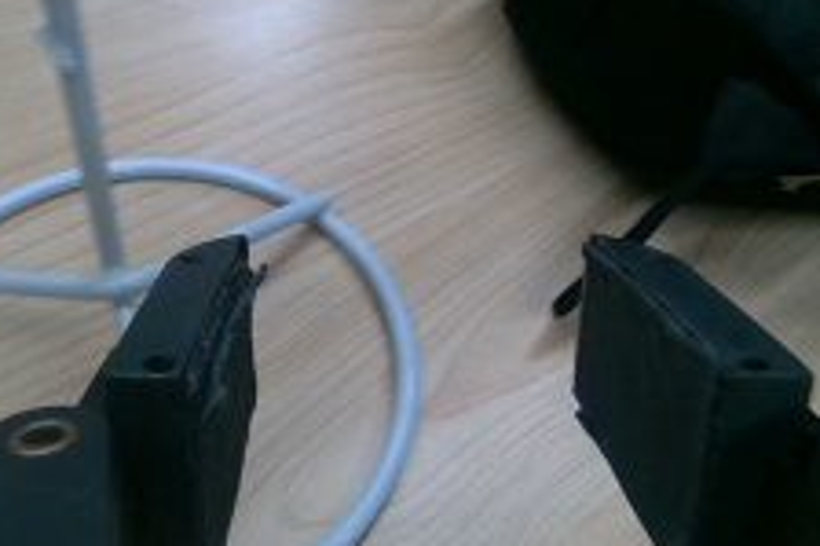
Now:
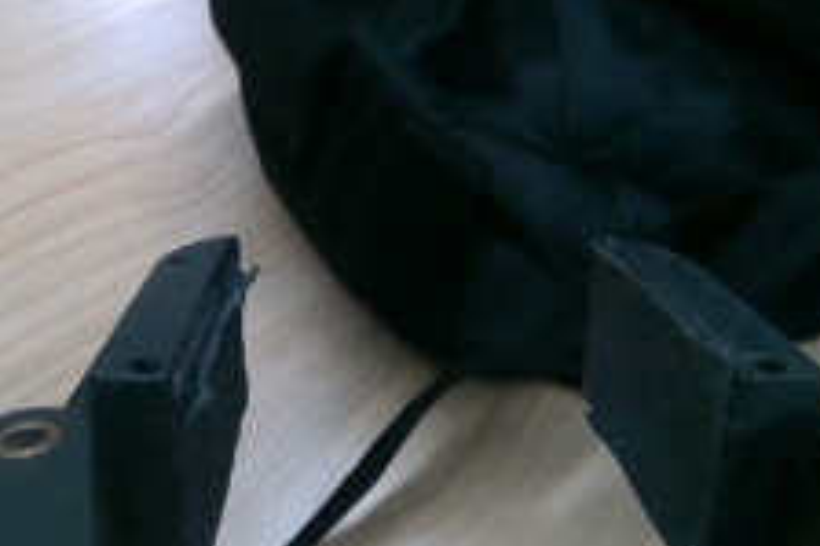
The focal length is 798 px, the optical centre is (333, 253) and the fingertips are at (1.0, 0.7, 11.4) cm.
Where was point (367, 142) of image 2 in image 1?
[646, 3]
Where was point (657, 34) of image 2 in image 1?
out of view
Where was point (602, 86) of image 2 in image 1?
[799, 10]
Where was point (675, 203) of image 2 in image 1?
out of view
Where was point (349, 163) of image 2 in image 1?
[626, 23]
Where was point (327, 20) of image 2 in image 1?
out of view
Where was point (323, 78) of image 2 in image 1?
out of view
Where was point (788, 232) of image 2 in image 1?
out of view
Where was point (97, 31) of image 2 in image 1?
out of view
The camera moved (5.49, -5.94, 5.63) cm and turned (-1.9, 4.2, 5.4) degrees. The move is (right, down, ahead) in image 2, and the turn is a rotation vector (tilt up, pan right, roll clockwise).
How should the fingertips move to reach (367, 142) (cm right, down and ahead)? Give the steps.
Match in image 1: (646, 3)
Lens distortion: small
Corrected for the turn = (646, 3) rotated by (1.9, -4.2, -5.4) degrees = (558, -45)
Disparity in x = 558 − 367 = 191 px
Pixels from centre = 558 − 333 = 225 px
Depth = (focal length × move right − pixels from centre × move ahead) ÷ disparity = (798 × 5.49 − 225 × 5.63) ÷ 191 = (4381.02 − 1266.75) ÷ 191 = 3114.27 ÷ 191 = 16.3 cm
Right of the camera = (x − centre x) × depth ÷ focal length = (367 − 333) × 16.3 ÷ 798 = 0.7 cm
Down from the camera = (y − centre y) × depth ÷ focal length = (142 − 253) × 16.3 ÷ 798 = -2.3 cm
Offset = (right, down, depth) − fingertips = (0.7, -2.3, 16.3) − (1.0, 0.7, 11.4) = (-0.3, -3.0, 4.9) cm
Between the fingers? no
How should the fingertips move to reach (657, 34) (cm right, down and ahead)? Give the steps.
Match in image 1: out of view, so can't triangulate
Depth by eye ≈ 24.2 cm
Right of the camera = (x − centre x) × depth ÷ focal length = (657 − 333) × 24.2 ÷ 798 = 9.8 cm
Down from the camera = (y − centre y) × depth ÷ focal length = (34 − 253) × 24.2 ÷ 798 = -6.6 cm
Offset = (right, down, depth) − fingertips = (9.8, -6.6, 24.2) − (1.0, 0.7, 11.4) = (8.8, -7.3, 12.8) cm
Between the fingers? no
